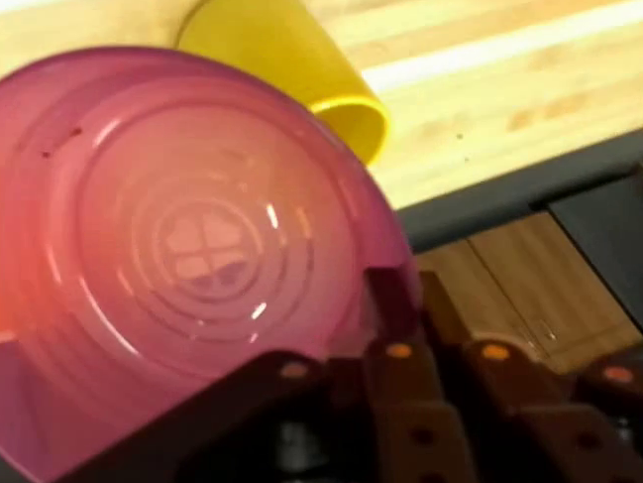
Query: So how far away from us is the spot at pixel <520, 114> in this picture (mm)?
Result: About 643 millimetres
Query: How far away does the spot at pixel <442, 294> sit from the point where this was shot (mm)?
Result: About 155 millimetres
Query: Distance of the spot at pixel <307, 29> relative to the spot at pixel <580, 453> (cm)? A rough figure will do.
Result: About 31 centimetres
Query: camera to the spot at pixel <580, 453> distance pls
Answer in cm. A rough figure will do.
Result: About 10 centimetres
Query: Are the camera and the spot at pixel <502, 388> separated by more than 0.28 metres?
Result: Nope
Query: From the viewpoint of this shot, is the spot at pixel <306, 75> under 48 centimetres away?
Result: Yep
